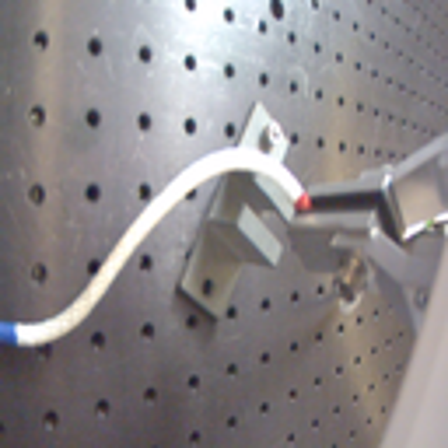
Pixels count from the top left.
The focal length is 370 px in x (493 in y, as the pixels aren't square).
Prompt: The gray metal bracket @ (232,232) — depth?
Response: 0.172 meters

